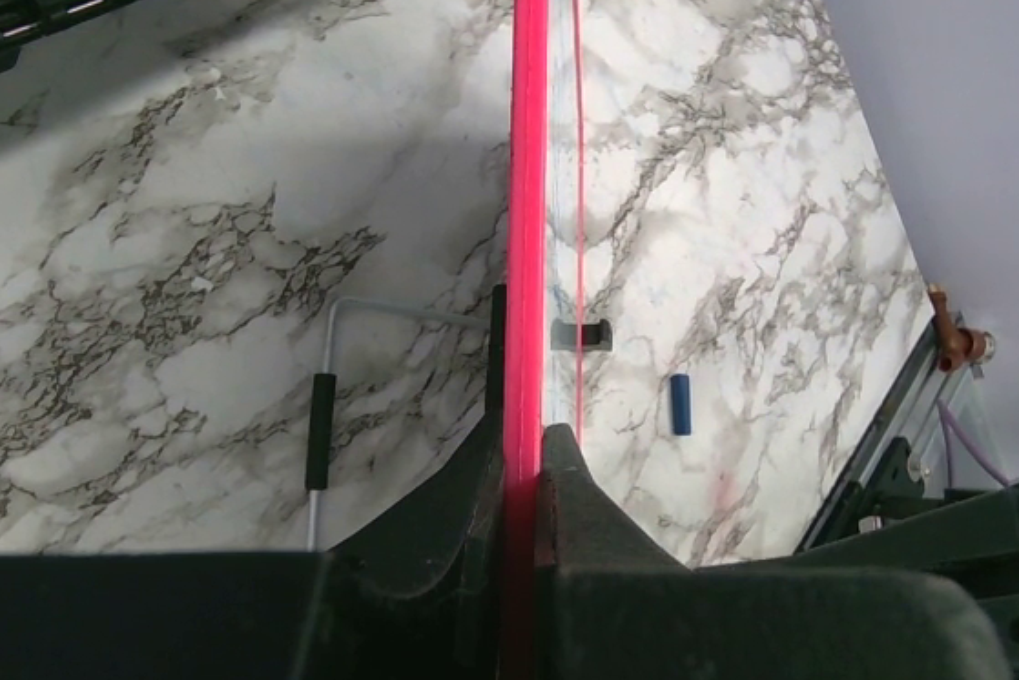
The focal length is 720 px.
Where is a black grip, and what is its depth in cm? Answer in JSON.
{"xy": [321, 381], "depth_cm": 33.4}
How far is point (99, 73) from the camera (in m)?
0.286
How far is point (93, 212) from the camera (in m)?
0.281
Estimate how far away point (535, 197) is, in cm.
11.8
